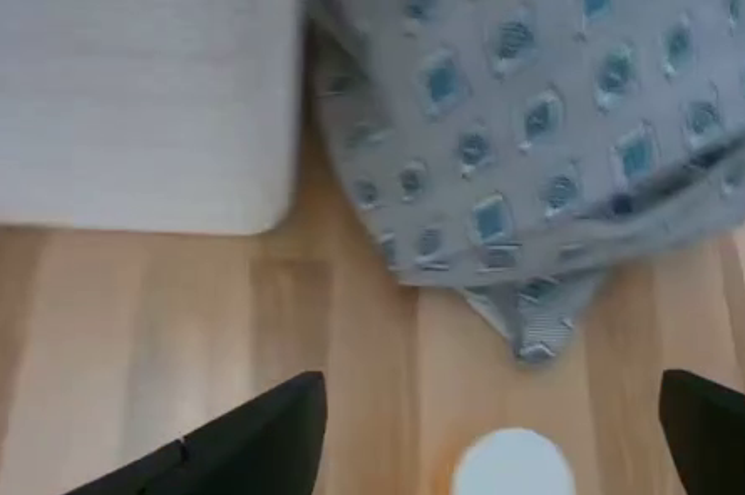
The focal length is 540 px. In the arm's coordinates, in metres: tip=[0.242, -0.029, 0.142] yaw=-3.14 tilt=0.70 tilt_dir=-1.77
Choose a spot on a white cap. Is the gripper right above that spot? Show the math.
White cap: at (511, 490)
Going straight down, the gripper lands at: (419, 447)
Error right in the image ~ 0.030 m
Error up in the image ~ -0.020 m
Image right, in the arm's axes = (cos(yaw), sin(yaw)) = (cos(-3.14), sin(-3.14)) = (-1.000, -0.002)
Image up, in the arm's axes = (-sin(yaw), cos(yaw)) = (0.002, -1.000)
Move = error right * image right + error up * image up = 0.030 * (-1.000, -0.002) + (-0.020) * (0.002, -1.000) = (-0.030, 0.020) m
Goal = tip + move = (0.242, -0.029) + (-0.030, 0.020) = (0.212, -0.009) m
Distance to move = sqrt((-0.030)**2 + 0.020**2) = 0.036 m
Lined up (within 0.02 m)? 0.036 >= 0.02, so no
